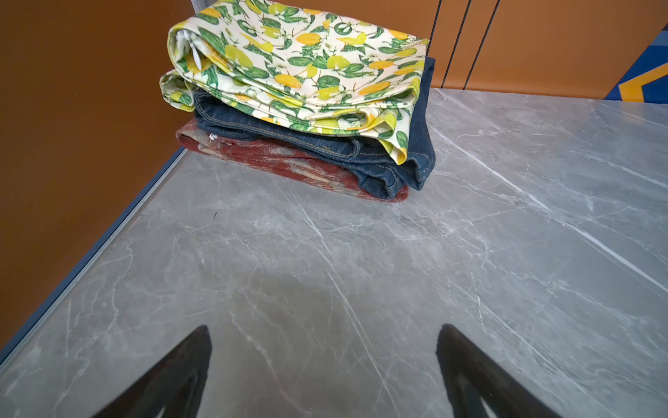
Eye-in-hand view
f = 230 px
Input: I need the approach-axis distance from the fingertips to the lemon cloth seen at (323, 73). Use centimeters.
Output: 17.6cm
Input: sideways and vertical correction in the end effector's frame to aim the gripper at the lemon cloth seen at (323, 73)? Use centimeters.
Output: right: 0.1cm and up: 9.3cm
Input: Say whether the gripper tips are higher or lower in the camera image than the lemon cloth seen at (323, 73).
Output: lower
